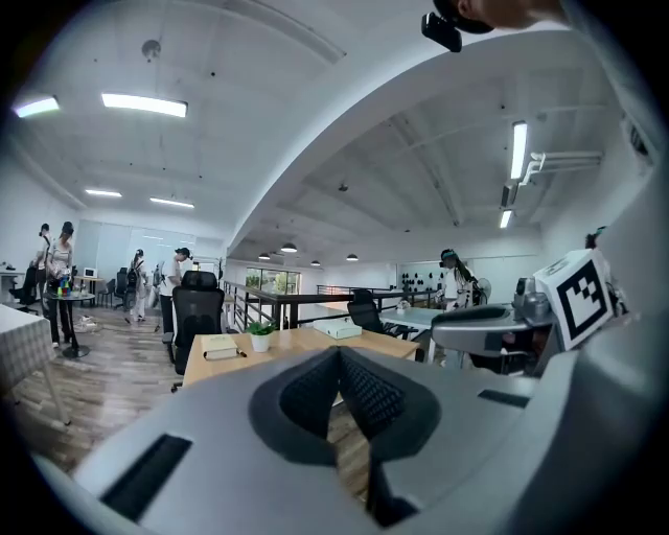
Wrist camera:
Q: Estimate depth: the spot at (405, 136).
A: Approx. 188 centimetres.
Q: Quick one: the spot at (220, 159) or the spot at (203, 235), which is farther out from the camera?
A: The spot at (203, 235).
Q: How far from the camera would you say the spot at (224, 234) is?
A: Approx. 458 centimetres.
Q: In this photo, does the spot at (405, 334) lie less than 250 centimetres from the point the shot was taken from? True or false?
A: True.
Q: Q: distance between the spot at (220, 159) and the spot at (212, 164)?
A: Approx. 32 centimetres.
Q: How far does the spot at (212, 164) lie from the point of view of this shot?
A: Approx. 272 centimetres.
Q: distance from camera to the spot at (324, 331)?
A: Approx. 110 centimetres.
